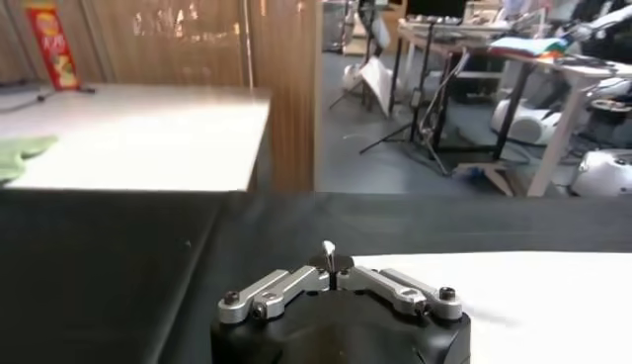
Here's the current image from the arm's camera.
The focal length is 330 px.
**Where along the depth axis is the surface at 208,96, counting from the camera?
a) 616 mm
b) 1010 mm
c) 229 mm
d) 376 mm**
b

**In terms of distance from the camera, does the surface at 483,122 exceed the surface at 36,86?
a) No
b) Yes**
b

**Compare the surface at 313,177 with the surface at 527,346: which one is closer to the camera?
a) the surface at 313,177
b) the surface at 527,346**
b

**Please verify whether the lens is less than 1400 mm from the surface at 373,141.
a) Yes
b) No**
b

